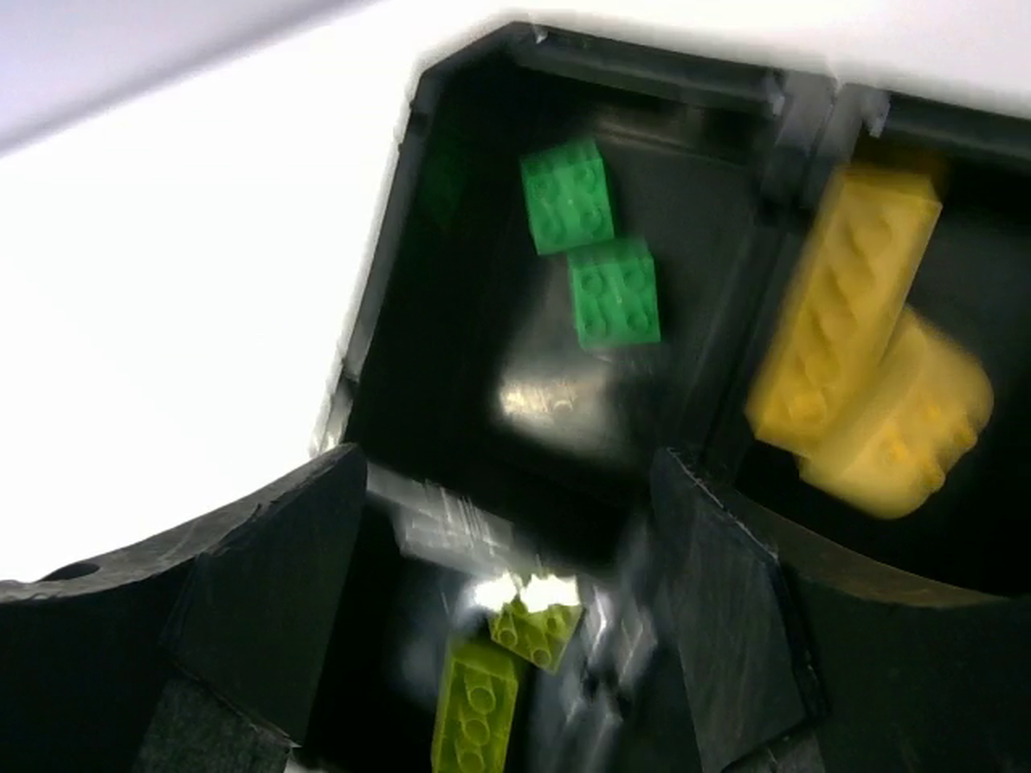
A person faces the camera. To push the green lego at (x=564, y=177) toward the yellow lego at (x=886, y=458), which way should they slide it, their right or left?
left
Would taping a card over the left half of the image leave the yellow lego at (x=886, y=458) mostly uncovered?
yes
